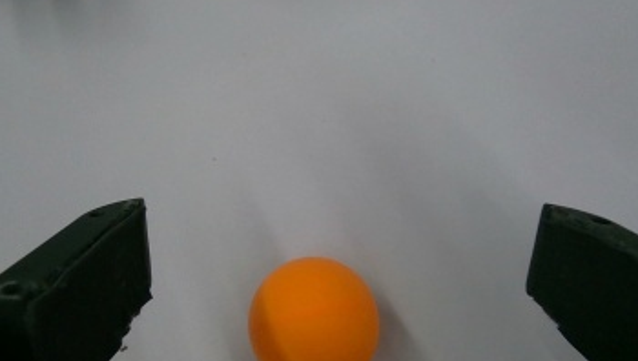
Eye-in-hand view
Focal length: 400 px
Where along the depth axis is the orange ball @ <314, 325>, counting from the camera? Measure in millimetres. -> 107 millimetres, roughly.
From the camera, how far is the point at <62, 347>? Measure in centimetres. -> 5.9 centimetres, roughly.
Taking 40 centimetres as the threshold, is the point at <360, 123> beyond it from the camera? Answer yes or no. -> No.
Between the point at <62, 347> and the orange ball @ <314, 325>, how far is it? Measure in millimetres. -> Looks like 63 millimetres.
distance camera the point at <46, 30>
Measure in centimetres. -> Around 24.5 centimetres.
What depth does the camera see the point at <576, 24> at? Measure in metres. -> About 0.225 metres from the camera.
